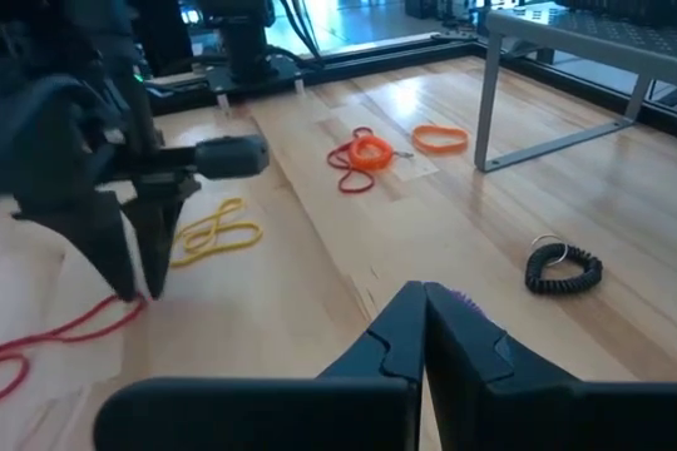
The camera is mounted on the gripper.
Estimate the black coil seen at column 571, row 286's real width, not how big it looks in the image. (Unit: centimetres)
About 4.8 cm across.
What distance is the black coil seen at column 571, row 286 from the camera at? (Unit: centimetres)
It's 25.5 cm away.
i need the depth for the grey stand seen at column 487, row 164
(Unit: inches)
About 15.3 in from the camera.
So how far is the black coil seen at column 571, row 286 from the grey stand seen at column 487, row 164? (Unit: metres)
0.167 m or so.
